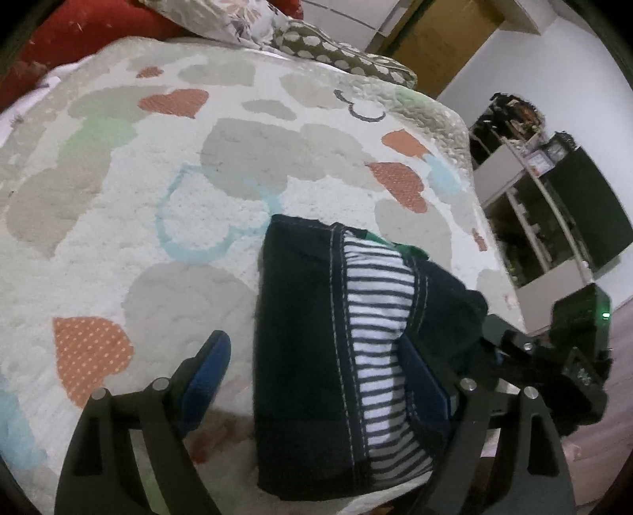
Prompt: Give the pixel coordinates of a heart-patterned bed cover.
Response: (198, 206)

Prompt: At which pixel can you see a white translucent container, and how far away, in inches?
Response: not visible

